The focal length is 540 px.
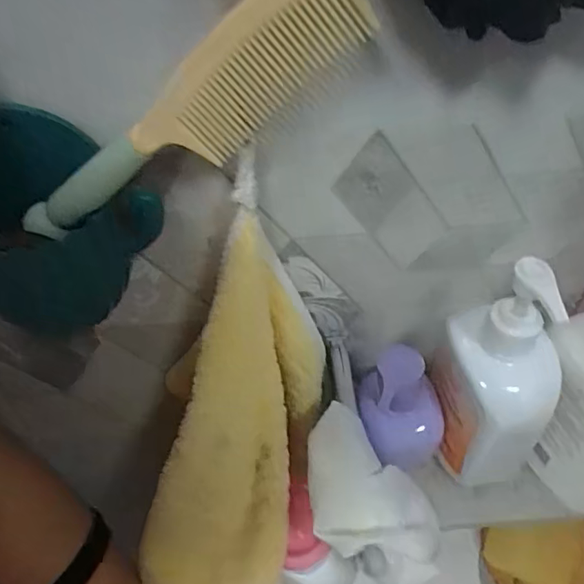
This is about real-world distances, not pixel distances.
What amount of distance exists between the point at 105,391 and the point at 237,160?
25.9 cm

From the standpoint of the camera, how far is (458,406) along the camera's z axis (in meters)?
0.36

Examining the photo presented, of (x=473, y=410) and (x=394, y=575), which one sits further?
(x=473, y=410)

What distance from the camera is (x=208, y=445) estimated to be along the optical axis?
0.34m

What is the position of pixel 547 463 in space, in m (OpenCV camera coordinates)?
(0.175, 0.117, 0.378)

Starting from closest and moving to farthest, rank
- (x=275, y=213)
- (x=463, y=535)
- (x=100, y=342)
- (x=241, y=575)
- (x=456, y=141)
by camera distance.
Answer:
1. (x=456, y=141)
2. (x=275, y=213)
3. (x=241, y=575)
4. (x=100, y=342)
5. (x=463, y=535)

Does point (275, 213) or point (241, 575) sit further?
point (241, 575)

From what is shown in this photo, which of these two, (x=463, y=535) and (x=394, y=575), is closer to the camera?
(x=394, y=575)

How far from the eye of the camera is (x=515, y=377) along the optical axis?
1.074ft

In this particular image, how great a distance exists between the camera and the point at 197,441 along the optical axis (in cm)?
34.1

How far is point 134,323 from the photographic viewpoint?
389mm

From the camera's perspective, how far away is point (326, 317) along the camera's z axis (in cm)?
39.4

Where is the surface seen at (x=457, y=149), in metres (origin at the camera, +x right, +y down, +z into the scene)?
(0.091, -0.079, 0.294)

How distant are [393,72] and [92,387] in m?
0.33

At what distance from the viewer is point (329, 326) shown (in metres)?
0.40

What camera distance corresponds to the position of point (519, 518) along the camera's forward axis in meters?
0.39

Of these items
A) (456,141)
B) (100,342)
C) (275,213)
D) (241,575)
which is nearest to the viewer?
(456,141)

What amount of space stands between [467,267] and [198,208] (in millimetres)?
180

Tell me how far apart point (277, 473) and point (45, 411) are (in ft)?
0.72

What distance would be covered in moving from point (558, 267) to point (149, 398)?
0.33 metres

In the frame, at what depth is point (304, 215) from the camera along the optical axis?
32.1 centimetres

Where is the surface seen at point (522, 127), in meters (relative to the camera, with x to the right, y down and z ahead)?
(0.121, -0.087, 0.281)

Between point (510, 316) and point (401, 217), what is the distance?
8.5cm
